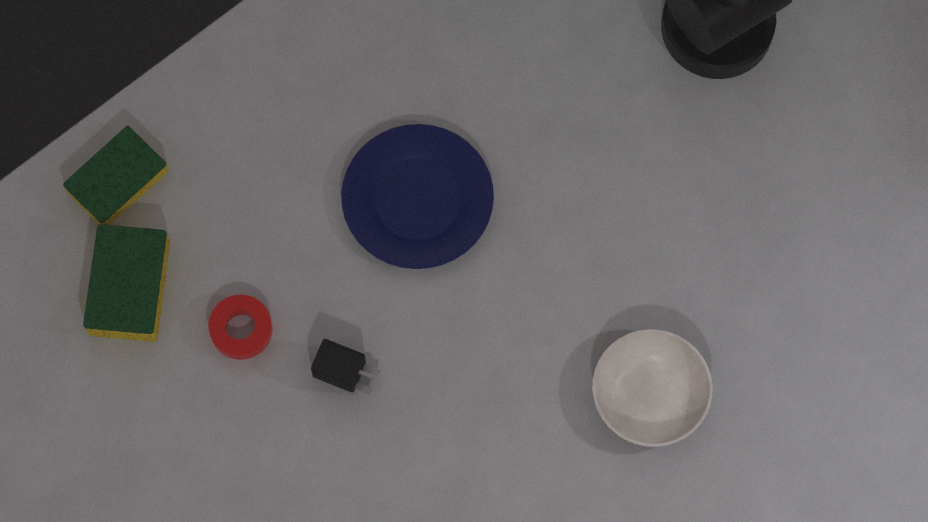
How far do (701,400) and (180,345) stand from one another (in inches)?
21.86

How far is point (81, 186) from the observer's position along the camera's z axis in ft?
8.197

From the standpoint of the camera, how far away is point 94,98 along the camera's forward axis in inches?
131.82

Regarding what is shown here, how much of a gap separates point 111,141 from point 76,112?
852 mm

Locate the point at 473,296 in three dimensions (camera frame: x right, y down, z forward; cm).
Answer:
(1.0, 3.8, 249.3)

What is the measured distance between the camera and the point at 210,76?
2.563m

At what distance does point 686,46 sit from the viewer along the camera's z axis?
2.538m

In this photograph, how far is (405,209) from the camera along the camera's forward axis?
99.07 inches

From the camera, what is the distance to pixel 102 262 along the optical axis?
2462mm

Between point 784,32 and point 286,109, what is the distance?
558 mm

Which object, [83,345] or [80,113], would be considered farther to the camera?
[80,113]

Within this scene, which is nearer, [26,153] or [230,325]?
[230,325]

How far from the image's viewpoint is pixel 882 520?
242.6 centimetres

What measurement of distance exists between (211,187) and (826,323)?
680mm

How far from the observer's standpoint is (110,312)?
244.6 cm

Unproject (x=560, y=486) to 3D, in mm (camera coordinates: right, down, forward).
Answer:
(101, 236, 2435)
